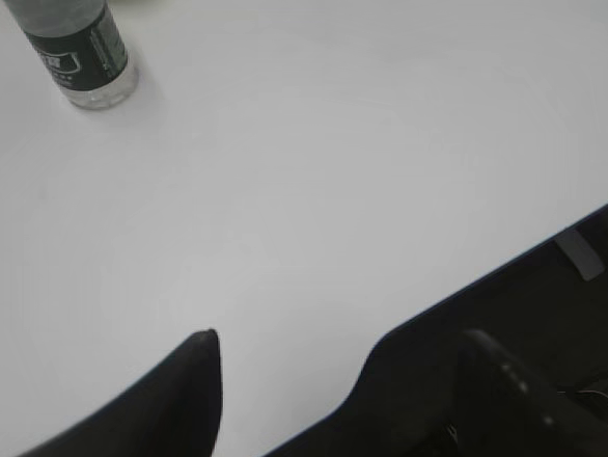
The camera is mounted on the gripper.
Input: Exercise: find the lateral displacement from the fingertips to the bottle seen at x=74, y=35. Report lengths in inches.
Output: Left: 6.6 inches.
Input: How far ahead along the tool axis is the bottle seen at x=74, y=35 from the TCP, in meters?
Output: Roughly 0.258 meters.
